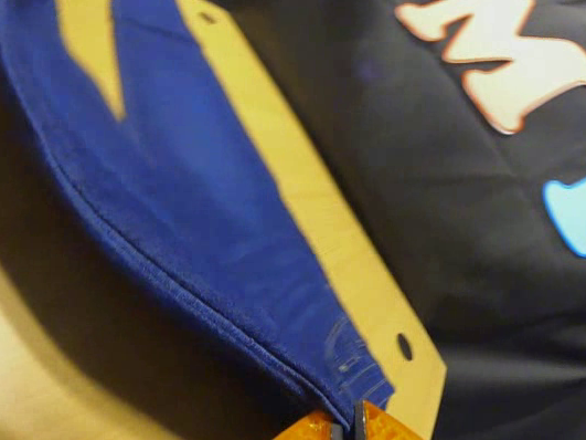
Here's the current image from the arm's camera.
camera to the spot at (x=486, y=280) distance pls
(in centimetres) Just the number.
Answer: 61.5
What's the range from the camera to the spot at (x=287, y=17)? (in centimetres) Just the number.
Answer: 71.3
How far away from the viewer does the spot at (x=528, y=396) sit? (in centimetres) Just the number.
Answer: 62.4
